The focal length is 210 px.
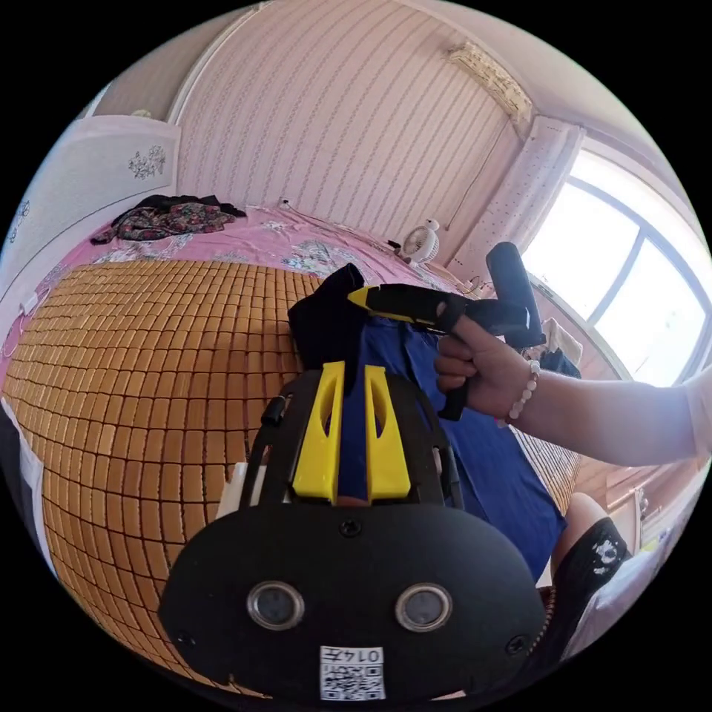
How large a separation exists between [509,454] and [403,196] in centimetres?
187.4

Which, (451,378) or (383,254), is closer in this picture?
(451,378)

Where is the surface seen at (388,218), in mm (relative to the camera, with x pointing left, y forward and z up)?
(-240, 1503, 1219)

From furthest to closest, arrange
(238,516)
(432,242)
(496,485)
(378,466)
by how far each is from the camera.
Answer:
(432,242) → (496,485) → (378,466) → (238,516)

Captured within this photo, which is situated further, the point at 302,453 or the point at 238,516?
the point at 302,453

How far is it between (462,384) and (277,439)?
16.4 centimetres

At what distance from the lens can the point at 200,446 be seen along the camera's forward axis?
16.7 cm

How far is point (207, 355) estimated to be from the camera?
0.788ft

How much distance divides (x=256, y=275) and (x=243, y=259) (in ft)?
0.354

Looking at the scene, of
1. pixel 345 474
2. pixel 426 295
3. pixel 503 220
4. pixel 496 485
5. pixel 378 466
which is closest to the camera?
pixel 378 466

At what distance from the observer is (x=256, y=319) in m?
0.327

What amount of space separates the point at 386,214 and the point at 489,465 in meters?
1.842

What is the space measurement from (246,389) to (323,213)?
5.251 feet

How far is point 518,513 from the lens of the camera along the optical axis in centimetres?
23.5

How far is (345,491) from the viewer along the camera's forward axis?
194 millimetres

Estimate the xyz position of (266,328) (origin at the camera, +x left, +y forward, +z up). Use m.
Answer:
(0.153, 0.321, 0.058)

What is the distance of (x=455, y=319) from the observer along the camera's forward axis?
150mm

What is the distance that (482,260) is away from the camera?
167.5 centimetres

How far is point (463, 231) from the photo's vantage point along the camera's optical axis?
1.753 metres

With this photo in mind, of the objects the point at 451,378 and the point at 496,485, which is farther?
the point at 496,485

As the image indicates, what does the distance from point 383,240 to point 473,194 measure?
1187mm

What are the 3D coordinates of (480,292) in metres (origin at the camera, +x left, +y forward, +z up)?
(-0.811, 1.224, 0.477)

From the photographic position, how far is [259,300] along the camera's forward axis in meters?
0.368
